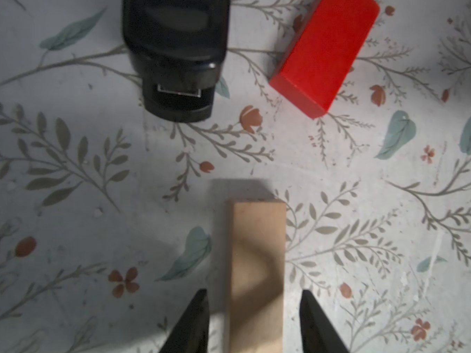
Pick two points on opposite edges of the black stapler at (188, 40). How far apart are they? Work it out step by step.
True size ≈ 2.6 cm
Edge pixels: (123, 39), (227, 42)
Apparent size = √((227 − 123)² + (42 − 39)²) = 104 px
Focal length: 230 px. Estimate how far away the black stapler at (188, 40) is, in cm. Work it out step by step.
Distance = focal length × true size / apparent size = 230 × 2.6 / 104 = 5.8 cm
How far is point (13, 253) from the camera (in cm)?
8.9
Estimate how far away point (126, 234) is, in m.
0.10
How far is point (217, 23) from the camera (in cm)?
6.4
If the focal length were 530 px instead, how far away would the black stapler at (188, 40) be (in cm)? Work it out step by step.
Distance = focal length × true size / apparent size = 530 × 2.6 / 104 = 13.2 cm
